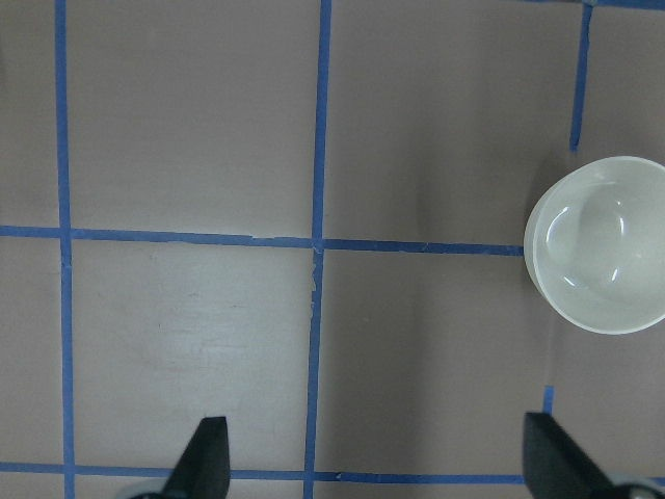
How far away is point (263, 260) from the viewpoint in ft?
1.561

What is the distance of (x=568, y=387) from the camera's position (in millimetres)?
506

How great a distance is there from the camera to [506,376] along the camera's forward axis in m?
0.502

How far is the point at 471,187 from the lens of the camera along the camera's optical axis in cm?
47.2

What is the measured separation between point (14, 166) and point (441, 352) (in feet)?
1.479

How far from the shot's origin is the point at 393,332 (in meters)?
0.491

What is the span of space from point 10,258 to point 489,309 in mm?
472

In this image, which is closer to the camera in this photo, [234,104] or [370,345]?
[234,104]

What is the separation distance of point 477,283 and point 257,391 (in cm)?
24.8

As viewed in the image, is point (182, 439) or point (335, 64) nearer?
point (335, 64)

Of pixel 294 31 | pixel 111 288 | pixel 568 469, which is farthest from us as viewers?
pixel 111 288

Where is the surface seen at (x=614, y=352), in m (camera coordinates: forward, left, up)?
(0.503, -0.284, -0.108)

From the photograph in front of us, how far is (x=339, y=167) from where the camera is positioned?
0.465 m

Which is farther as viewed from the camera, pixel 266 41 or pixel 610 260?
pixel 610 260

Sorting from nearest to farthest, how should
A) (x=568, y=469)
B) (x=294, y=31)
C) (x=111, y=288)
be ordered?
(x=568, y=469)
(x=294, y=31)
(x=111, y=288)

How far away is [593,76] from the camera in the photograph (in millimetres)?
459

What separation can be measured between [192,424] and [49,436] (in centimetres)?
14.8

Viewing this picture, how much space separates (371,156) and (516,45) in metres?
0.170

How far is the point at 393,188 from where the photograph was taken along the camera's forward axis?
470 millimetres

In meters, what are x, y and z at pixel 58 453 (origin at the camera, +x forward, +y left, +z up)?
(0.498, 0.291, -0.211)

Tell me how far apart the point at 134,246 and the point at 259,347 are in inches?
6.15

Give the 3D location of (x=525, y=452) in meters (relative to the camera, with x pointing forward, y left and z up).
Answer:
(0.140, -0.053, -0.059)

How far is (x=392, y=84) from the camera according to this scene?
0.455m
